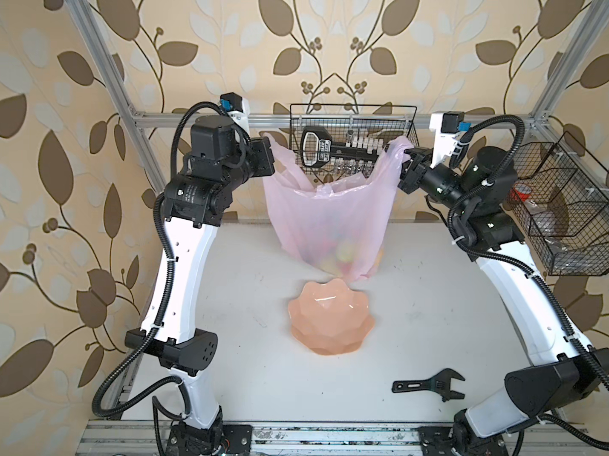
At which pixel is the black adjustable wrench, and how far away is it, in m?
(441, 381), 0.837 m
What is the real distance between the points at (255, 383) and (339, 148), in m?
0.736
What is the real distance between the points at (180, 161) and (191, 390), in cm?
77.8
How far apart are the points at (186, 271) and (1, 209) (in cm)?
40.6
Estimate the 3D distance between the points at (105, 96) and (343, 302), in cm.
89.6
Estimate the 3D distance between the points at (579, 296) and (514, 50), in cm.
64.9
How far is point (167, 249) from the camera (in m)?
0.449
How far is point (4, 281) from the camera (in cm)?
57.0
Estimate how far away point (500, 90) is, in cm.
87.9
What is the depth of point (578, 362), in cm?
41.3
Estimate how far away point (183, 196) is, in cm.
44.6
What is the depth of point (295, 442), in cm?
76.8
